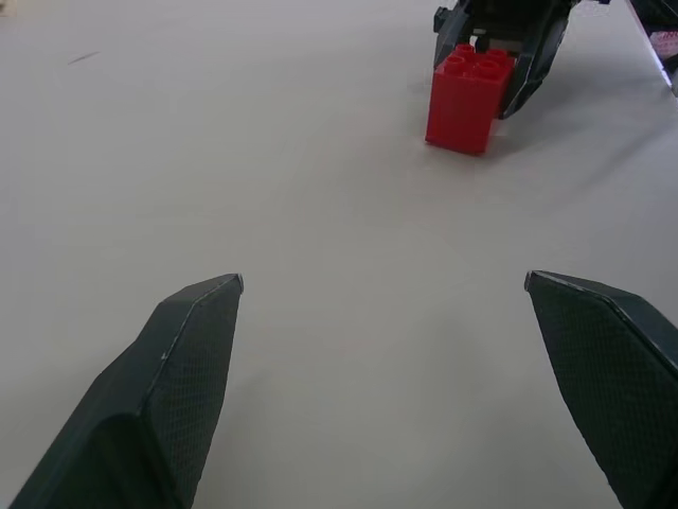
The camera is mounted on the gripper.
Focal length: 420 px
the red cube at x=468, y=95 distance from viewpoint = 197 mm
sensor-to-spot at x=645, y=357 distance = 64 mm
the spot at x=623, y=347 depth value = 68 mm
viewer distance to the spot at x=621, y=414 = 68 mm
